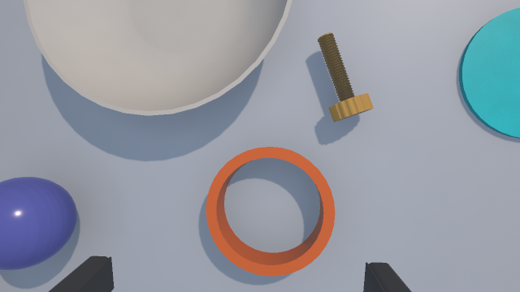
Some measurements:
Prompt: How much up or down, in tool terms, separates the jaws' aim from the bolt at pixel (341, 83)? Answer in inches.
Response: 3.2 up

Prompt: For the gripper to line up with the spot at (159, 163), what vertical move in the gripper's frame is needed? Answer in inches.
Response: 0.6 up

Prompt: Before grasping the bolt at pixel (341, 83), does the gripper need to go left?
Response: Nope

